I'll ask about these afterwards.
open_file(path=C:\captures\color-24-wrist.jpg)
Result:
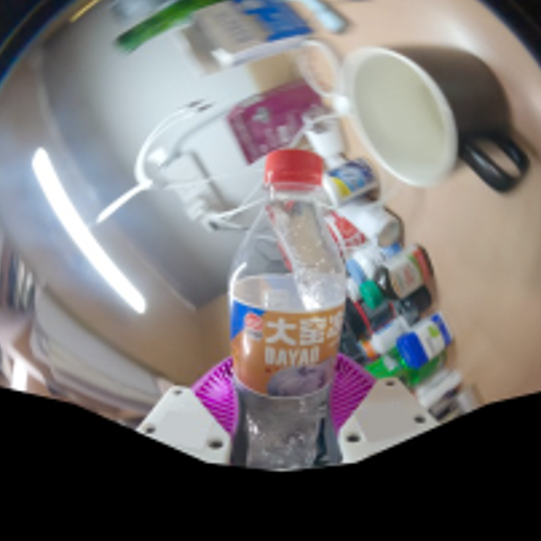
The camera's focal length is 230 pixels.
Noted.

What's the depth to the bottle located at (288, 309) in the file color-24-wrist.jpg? 85 mm
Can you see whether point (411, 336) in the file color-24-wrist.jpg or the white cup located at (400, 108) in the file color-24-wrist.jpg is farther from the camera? Point (411, 336) in the file color-24-wrist.jpg
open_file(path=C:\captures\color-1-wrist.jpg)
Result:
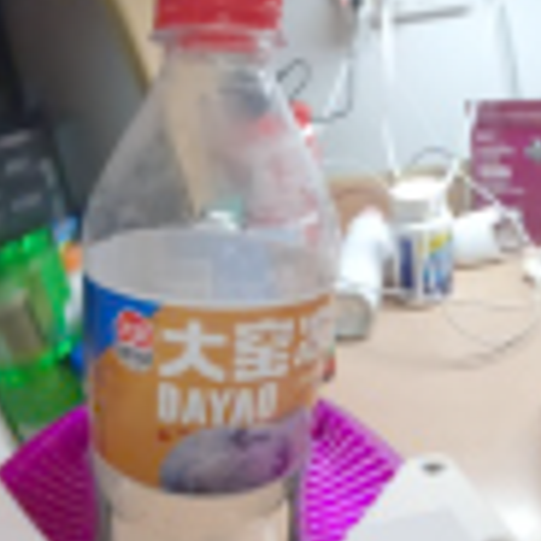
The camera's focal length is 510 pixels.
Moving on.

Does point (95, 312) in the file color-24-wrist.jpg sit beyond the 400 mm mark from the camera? Nope
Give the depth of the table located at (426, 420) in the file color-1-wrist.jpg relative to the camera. 356 mm
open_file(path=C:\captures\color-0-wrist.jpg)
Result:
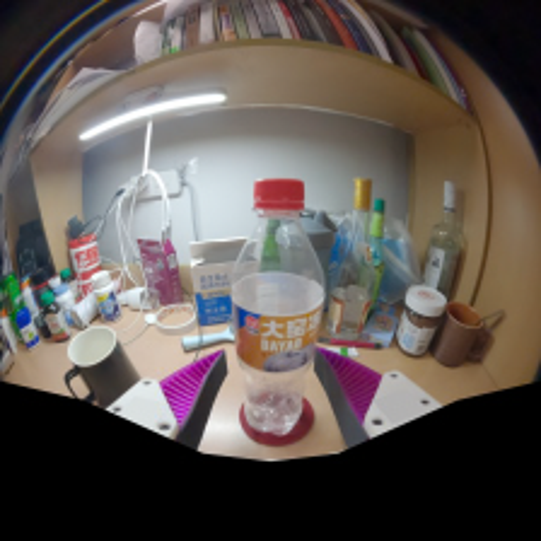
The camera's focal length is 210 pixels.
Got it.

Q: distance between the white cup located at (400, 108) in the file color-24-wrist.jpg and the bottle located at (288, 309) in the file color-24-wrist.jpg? 155 mm
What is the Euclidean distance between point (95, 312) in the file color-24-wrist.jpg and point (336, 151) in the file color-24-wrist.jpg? 452 mm
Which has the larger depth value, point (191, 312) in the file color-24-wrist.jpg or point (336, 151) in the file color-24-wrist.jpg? Point (191, 312) in the file color-24-wrist.jpg
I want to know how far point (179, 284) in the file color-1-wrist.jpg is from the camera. 84 mm
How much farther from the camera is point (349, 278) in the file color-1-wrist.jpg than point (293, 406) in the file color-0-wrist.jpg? 301 mm
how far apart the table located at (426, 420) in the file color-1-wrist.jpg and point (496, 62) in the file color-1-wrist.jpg 518 mm
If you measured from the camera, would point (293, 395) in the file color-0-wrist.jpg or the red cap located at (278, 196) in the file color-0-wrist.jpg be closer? The red cap located at (278, 196) in the file color-0-wrist.jpg
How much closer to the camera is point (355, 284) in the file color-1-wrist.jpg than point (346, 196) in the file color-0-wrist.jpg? 117 mm
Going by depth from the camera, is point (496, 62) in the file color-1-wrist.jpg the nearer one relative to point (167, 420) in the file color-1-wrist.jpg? Nope
